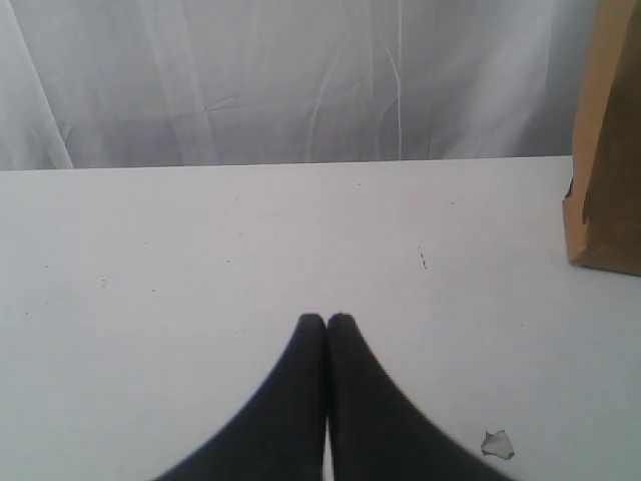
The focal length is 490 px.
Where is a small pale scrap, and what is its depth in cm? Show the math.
Pixel: (496, 443)
Edge pixels: (481, 444), (512, 444)
Apparent size = 512 - 481 = 31 px
Physical size: about 2.0 cm
Distance = focal length * physical size / apparent size = 490 * 2.0 / 31 = 31.6 cm
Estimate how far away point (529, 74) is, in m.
0.754
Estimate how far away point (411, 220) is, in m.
0.599
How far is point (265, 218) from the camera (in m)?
0.618
